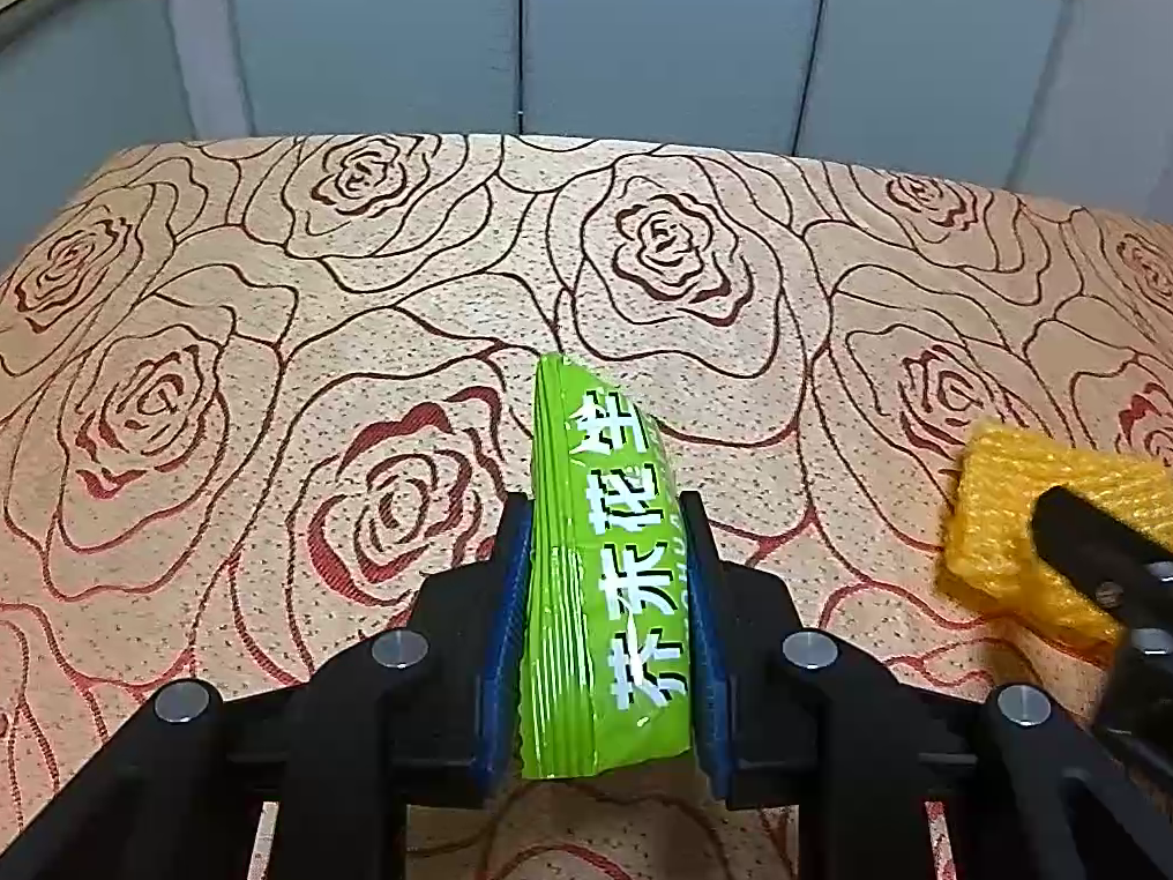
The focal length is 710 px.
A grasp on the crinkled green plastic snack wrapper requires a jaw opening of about 0.02 metres.
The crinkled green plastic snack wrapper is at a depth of 0.08 metres.
